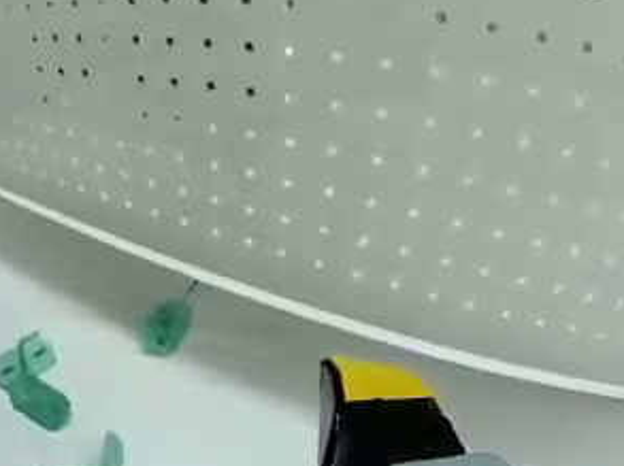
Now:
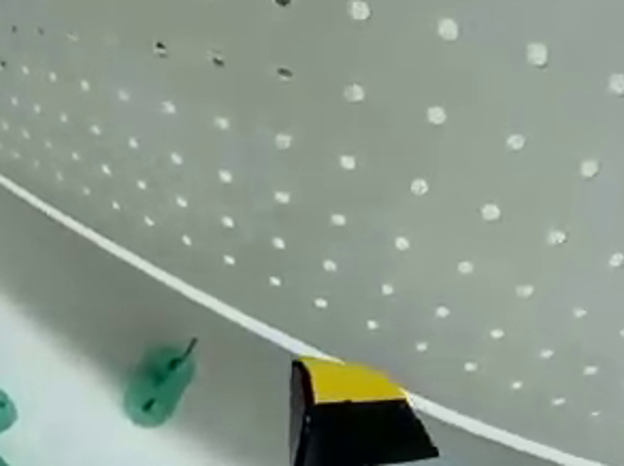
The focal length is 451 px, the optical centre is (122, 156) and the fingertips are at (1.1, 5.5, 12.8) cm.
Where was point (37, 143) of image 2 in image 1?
[64, 162]
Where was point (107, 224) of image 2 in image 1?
[119, 223]
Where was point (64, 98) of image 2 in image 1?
[96, 124]
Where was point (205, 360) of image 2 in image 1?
[203, 311]
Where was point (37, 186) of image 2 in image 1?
[57, 200]
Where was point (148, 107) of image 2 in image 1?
[164, 124]
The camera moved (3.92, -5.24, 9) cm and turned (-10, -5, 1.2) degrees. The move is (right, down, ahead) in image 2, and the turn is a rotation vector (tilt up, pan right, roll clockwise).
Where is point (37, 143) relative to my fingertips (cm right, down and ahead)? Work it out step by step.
Match in image 1: (64, 162)
Lens distortion: small
Corrected for the turn = (64, 162) rotated by (10, 5, -1.2) degrees = (103, 84)
Parallax in x = 103 - 37 = 66 px
Pixels from centre = 103 - 122 = -19 px
Depth = (focal length * move right - pixels from centre * move ahead) / parallax = (451 * 3.92 - (-19) * 9) / 66 = (1767.92 - (-171)) / 66 = 1938.92 / 66 = 29.4 cm
Right of the camera = (x - centre x) * depth / focal length = (37 - 122) * 29.4 / 451 = -5.5 cm
Down from the camera = (y - centre y) * depth / focal length = (143 - 156) * 29.4 / 451 = -0.8 cm
From the fingertips = (right, down, depth) - fingertips = (-5.5, -0.8, 29.4) - (1.1, 5.5, 12.8) = (-6.6, -6.3, 16.6) cm
Between the fingers? no
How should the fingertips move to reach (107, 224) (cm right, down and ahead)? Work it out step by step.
Match in image 1: (119, 223)
Lens distortion: small
Corrected for the turn = (119, 223) rotated by (10, 5, -1.2) degrees = (159, 143)
Parallax in y = 143 - 224 = -81 px
Pixels from centre = 143 - 156 = -13 px
Depth = (focal length * move down - pixels from centre * move ahead) / parallax = (451 * (-5.24) - (-13) * 9) / (-81) = (-2363.24 - (-117)) / (-81) = -2246.24 / (-81) = 27.7 cm
Right of the camera = (x - centre x) * depth / focal length = (107 - 122) * 27.7 / 451 = -0.9 cm
Down from the camera = (y - centre y) * depth / focal length = (224 - 156) * 27.7 / 451 = 4.2 cm
From the fingertips = (right, down, depth) - fingertips = (-0.9, 4.2, 27.7) - (1.1, 5.5, 12.8) = (-2.0, -1.3, 14.9) cm
Between the fingers? no
